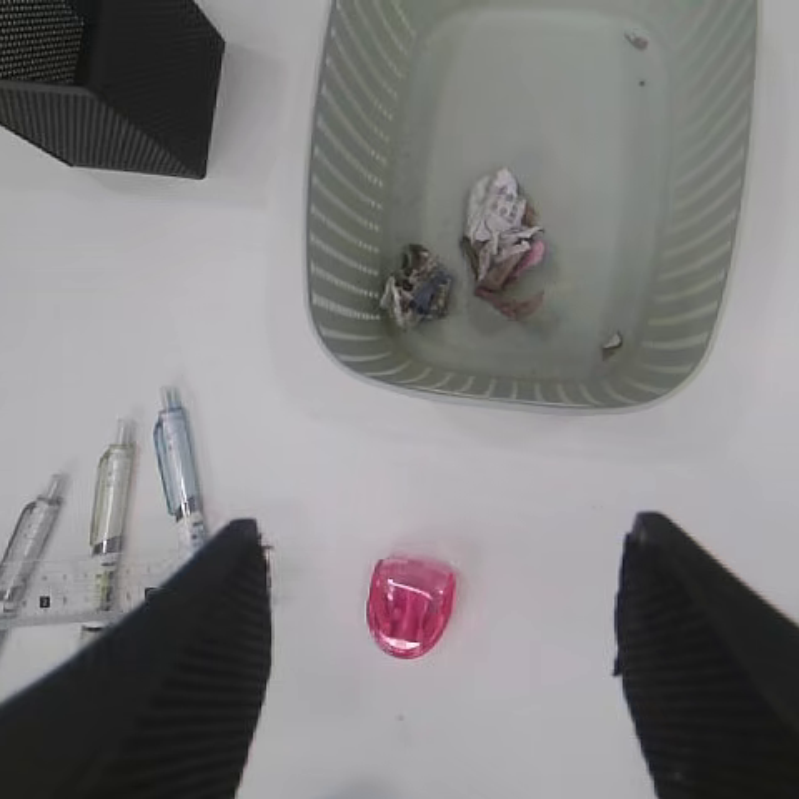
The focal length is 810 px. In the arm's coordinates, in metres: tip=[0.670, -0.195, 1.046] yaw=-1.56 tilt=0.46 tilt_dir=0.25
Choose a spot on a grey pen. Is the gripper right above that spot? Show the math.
Grey pen: pixel (37, 520)
Where the gripper would land: (495, 433)
Offset right in the image ≈ -0.215 m
Offset up in the image ≈ -0.040 m
Image right, in the arm's axes = (cos(yaw), sin(yaw)) = (cos(-1.56), sin(-1.56)) = (0.011, -1.000)
Image up, in the arm's axes = (-sin(yaw), cos(yaw)) = (1.000, 0.011)
Move = offset right · image right + offset up · image up = -0.215 · (0.011, -1.000) + (-0.040) · (1.000, 0.011) = (-0.042, 0.215) m
Goal = tip + move = (0.670, -0.195) + (-0.042, 0.215) = (0.628, 0.020) m
Length of the move = √((-0.042)² + 0.215²) = 0.219 m
Lined up (within 0.02 m)? 0.219 ≥ 0.02, so no
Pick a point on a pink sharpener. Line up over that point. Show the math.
Pink sharpener: pixel (411, 590)
Where the gripper would land: (495, 433)
Offset right in the image ≈ -0.037 m
Offset up in the image ≈ -0.068 m
Image right, in the arm's axes = (cos(yaw), sin(yaw)) = (cos(-1.56), sin(-1.56)) = (0.011, -1.000)
Image up, in the arm's axes = (-sin(yaw), cos(yaw)) = (1.000, 0.011)
Move = offset right · image right + offset up · image up = -0.037 · (0.011, -1.000) + (-0.068) · (1.000, 0.011) = (-0.068, 0.036) m
Goal = tip + move = (0.670, -0.195) + (-0.068, 0.036) = (0.602, -0.159) m
Length of the move = √((-0.068)² + 0.036²) = 0.077 m
Lined up already (within 0.02 m)? 0.077 ≥ 0.02, so no
